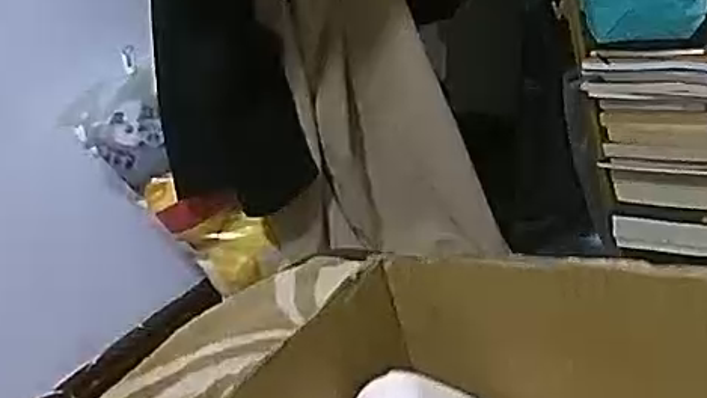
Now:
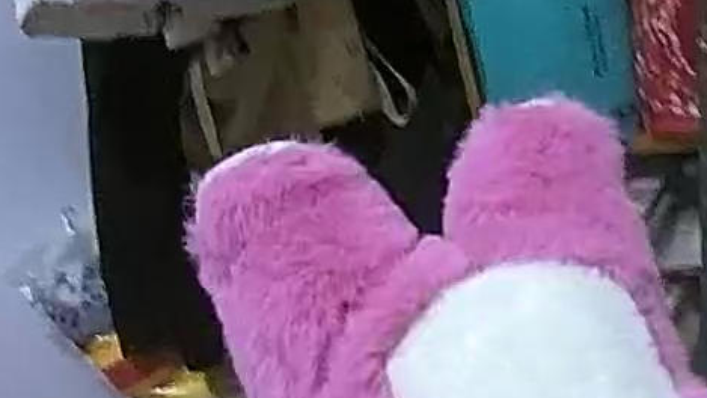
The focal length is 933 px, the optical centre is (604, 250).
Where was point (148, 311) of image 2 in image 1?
[205, 156]
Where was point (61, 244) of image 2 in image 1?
[118, 84]
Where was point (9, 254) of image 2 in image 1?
[63, 95]
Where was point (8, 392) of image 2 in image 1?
[58, 236]
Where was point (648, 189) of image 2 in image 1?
out of view
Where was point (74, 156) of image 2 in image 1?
out of view
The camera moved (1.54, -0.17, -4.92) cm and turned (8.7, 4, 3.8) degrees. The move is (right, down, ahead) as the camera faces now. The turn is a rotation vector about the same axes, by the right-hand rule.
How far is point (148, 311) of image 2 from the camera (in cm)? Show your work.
Match in image 1: (205, 156)
Lens distortion: too large to triangulate
Depth ≈ 108.6 cm
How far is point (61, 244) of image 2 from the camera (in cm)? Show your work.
Match in image 1: (118, 84)
Lens distortion: too large to triangulate
Depth ≈ 114.4 cm
